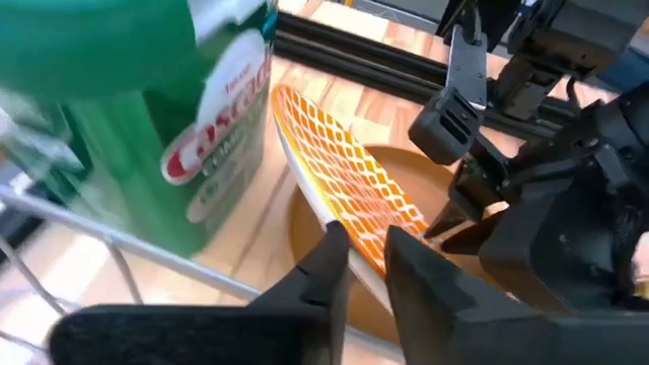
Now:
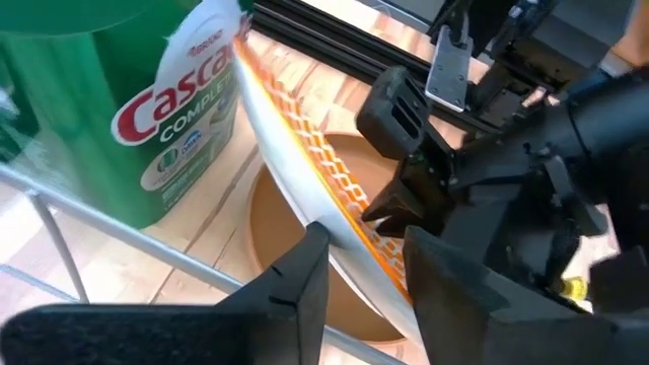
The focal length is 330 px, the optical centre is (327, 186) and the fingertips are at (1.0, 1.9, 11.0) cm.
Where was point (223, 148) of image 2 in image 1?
[255, 172]
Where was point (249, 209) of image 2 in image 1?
[288, 233]
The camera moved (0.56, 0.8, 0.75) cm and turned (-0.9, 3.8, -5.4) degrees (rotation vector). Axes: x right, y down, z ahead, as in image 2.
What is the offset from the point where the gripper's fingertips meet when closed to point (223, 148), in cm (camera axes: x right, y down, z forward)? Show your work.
Same point in image 1: (255, 172)
Lens distortion: small, but the point shifts too little to triangulate reliably
Depth ≈ 23.1 cm
Right of the camera = (x - centre x) * depth / focal length = (223 - 327) * 23.1 / 330 = -7.3 cm
Down from the camera = (y - centre y) * depth / focal length = (148 - 186) * 23.1 / 330 = -2.7 cm
Offset = (right, down, depth) - fingertips = (-7.3, -2.7, 23.1) - (1.0, 1.9, 11.0) = (-8.3, -4.6, 12.1) cm
Between the fingers? no
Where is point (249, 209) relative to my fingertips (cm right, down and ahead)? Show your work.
Same point in image 1: (288, 233)
Lens distortion: small, but the point shifts too little to triangulate reliably
Depth ≈ 19.9 cm
Right of the camera = (x - centre x) * depth / focal length = (249 - 327) * 19.9 / 330 = -4.7 cm
Down from the camera = (y - centre y) * depth / focal length = (209 - 186) * 19.9 / 330 = 1.4 cm
Offset = (right, down, depth) - fingertips = (-4.7, 1.4, 19.9) - (1.0, 1.9, 11.0) = (-5.7, -0.5, 8.9) cm
Between the fingers? no
